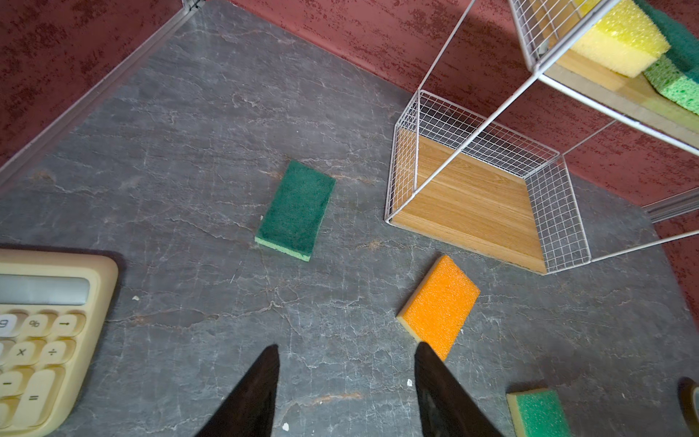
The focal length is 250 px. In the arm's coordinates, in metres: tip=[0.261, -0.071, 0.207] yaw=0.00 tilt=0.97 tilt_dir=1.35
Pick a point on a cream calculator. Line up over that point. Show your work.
Cream calculator: pixel (56, 288)
Spot straight below the gripper: (286, 355)
Error right in the picture ≈ -0.202 m
Error up in the picture ≈ 0.050 m
Picture right, in the arm's axes = (cos(yaw), sin(yaw)) = (cos(0.00), sin(0.00)) = (1.000, 0.000)
Picture up, in the arm's axes = (-sin(yaw), cos(yaw)) = (0.000, 1.000)
Move = error right · picture right + error up · picture up = -0.202 · (1.000, 0.000) + 0.050 · (0.000, 1.000) = (-0.202, 0.050) m
New position = tip + move = (0.261, -0.071) + (-0.202, 0.050) = (0.059, -0.021) m
Length of the move = √((-0.202)² + 0.050²) = 0.208 m
Lined up before moving (within 0.02 m)? 0.208 ≥ 0.02, so no
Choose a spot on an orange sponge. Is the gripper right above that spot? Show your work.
Orange sponge: pixel (435, 311)
Spot straight below the gripper: (286, 355)
Error right in the picture ≈ 0.180 m
Error up in the picture ≈ 0.044 m
Picture right, in the arm's axes = (cos(yaw), sin(yaw)) = (cos(0.00), sin(0.00)) = (1.000, 0.000)
Picture up, in the arm's axes = (-sin(yaw), cos(yaw)) = (0.000, 1.000)
Move = error right · picture right + error up · picture up = 0.180 · (1.000, 0.000) + 0.044 · (0.000, 1.000) = (0.180, 0.044) m
New position = tip + move = (0.261, -0.071) + (0.180, 0.044) = (0.441, -0.027) m
Length of the move = √(0.180² + 0.044²) = 0.185 m
Lined up (within 0.02 m)? 0.185 ≥ 0.02, so no
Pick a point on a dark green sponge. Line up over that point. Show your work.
Dark green sponge: pixel (287, 232)
Spot straight below the gripper: (286, 355)
Error right in the picture ≈ -0.013 m
Error up in the picture ≈ 0.123 m
Picture right, in the arm's axes = (cos(yaw), sin(yaw)) = (cos(0.00), sin(0.00)) = (1.000, 0.000)
Picture up, in the arm's axes = (-sin(yaw), cos(yaw)) = (0.000, 1.000)
Move = error right · picture right + error up · picture up = -0.013 · (1.000, 0.000) + 0.123 · (0.000, 1.000) = (-0.013, 0.123) m
New position = tip + move = (0.261, -0.071) + (-0.013, 0.123) = (0.248, 0.052) m
Length of the move = √((-0.013)² + 0.123²) = 0.124 m
Lined up before moving (within 0.02 m)? 0.124 ≥ 0.02, so no
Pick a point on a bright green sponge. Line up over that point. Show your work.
Bright green sponge: pixel (535, 405)
Spot straight below the gripper: (286, 355)
Error right in the picture ≈ 0.307 m
Error up in the picture ≈ -0.056 m
Picture right, in the arm's axes = (cos(yaw), sin(yaw)) = (cos(0.00), sin(0.00)) = (1.000, 0.000)
Picture up, in the arm's axes = (-sin(yaw), cos(yaw)) = (0.000, 1.000)
Move = error right · picture right + error up · picture up = 0.307 · (1.000, 0.000) + (-0.056) · (0.000, 1.000) = (0.307, -0.056) m
New position = tip + move = (0.261, -0.071) + (0.307, -0.056) = (0.568, -0.127) m
Length of the move = √(0.307² + (-0.056)²) = 0.312 m
Lined up before moving (within 0.02 m)? 0.312 ≥ 0.02, so no
